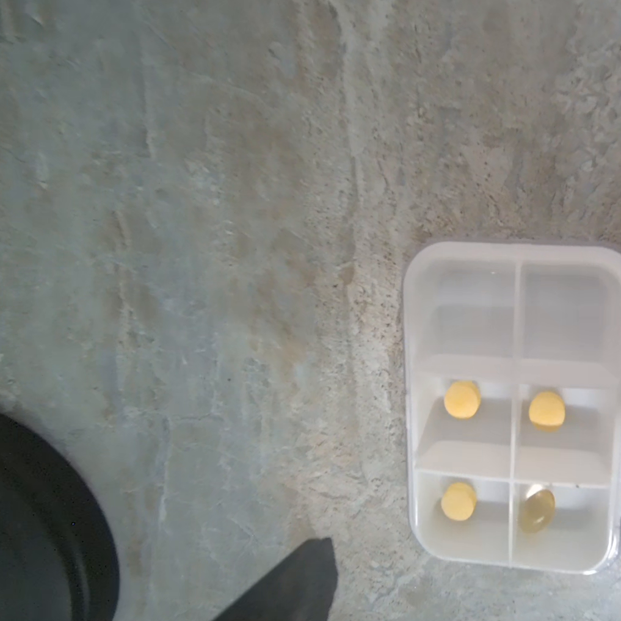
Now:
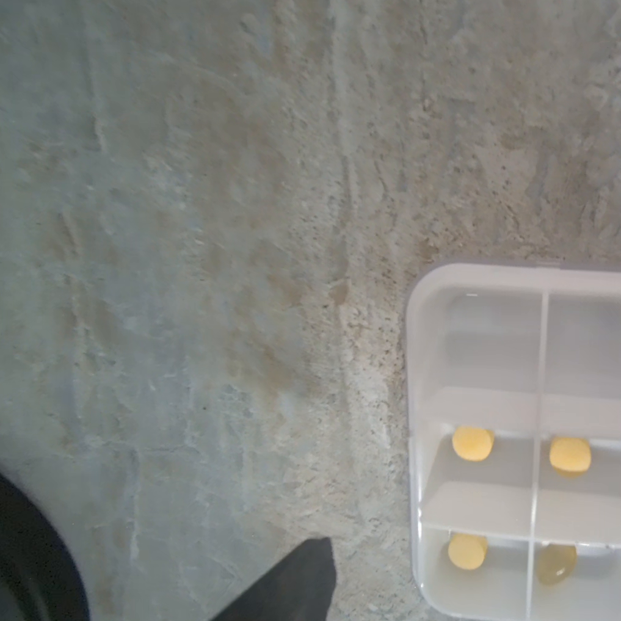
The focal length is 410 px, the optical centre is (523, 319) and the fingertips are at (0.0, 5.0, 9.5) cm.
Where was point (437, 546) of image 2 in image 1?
[431, 499]
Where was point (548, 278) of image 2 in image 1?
[521, 251]
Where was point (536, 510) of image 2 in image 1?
[515, 457]
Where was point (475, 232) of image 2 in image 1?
[463, 219]
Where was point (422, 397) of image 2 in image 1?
[417, 358]
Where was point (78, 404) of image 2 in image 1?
[120, 378]
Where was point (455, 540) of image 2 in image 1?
[448, 493]
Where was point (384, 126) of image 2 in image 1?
[386, 130]
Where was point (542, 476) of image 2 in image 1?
[522, 432]
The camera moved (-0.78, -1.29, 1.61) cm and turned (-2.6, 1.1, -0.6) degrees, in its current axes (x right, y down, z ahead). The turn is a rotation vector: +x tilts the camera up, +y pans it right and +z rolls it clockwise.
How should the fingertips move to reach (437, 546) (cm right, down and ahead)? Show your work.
Match in image 1: (431, 499)
Lens distortion: small
Corrected for the turn = (431, 499) rotated by (2.6, -1.1, 0.6) degrees = (423, 477)
Shift in y = 477 - 546 = -69 px
Pixels from centre = 477 - 319 = 158 px
Depth = (focal length * move down - pixels from centre * move ahead) / shift = (410 * (-1.29) - 158 * 1.61) / (-69) = (-528.9 - 254.38) / (-69) = -783.28 / (-69) = 11.4 cm
Right of the camera: about -2.4 cm
Down from the camera: about 6.0 cm
Offset = (right, down, depth) - fingertips = (-2.4, 6.0, 11.4) - (0.0, 5.0, 9.5) = (-2.4, 1.0, 1.9) cm
Between the fingers? maybe
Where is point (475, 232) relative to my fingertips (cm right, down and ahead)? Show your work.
Match in image 1: (463, 219)
Lens distortion: small
Corrected for the turn = (463, 219) rotated by (2.6, -1.1, 0.6) degrees = (455, 198)
Shift in y = 198 - 232 = -34 px
Pixels from centre = 198 - 319 = -121 px
Depth = (focal length * move down - pixels from centre * move ahead) / shift = (410 * (-1.29) - (-121) * 1.61) / (-34) = (-528.9 - (-194.81)) / (-34) = -334.09 / (-34) = 9.8 cm
Right of the camera: about -1.1 cm
Down from the camera: about -1.9 cm
Offset = (right, down, depth) - fingertips = (-1.1, -1.9, 9.8) - (0.0, 5.0, 9.5) = (-1.1, -6.9, 0.3) cm
Between the fingers? no
